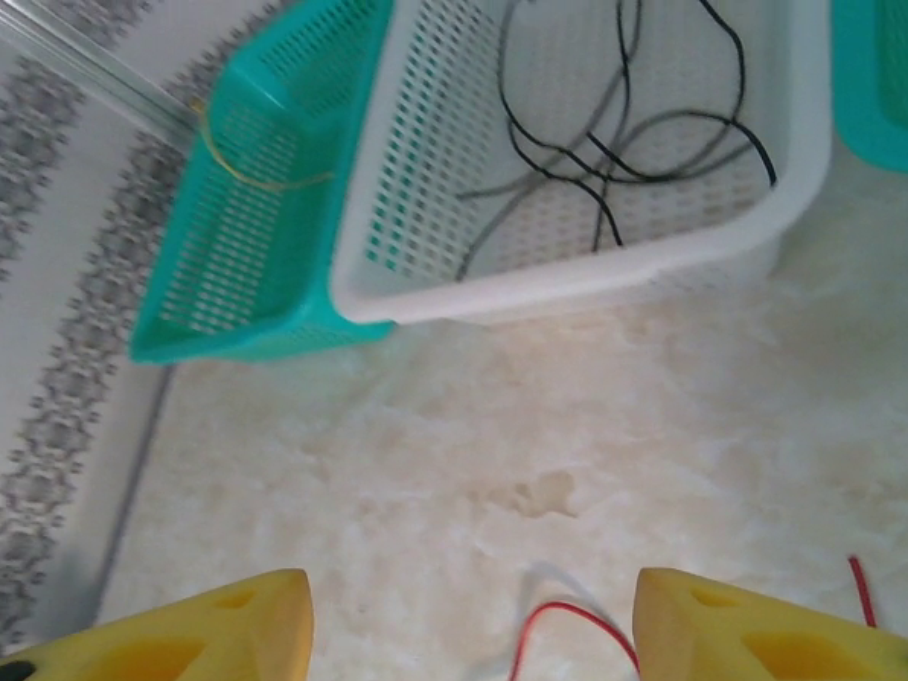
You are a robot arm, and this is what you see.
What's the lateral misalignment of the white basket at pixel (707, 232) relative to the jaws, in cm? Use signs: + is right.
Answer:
8.9
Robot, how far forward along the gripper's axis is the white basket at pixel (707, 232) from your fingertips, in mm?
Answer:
154
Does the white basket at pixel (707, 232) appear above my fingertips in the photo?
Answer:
yes
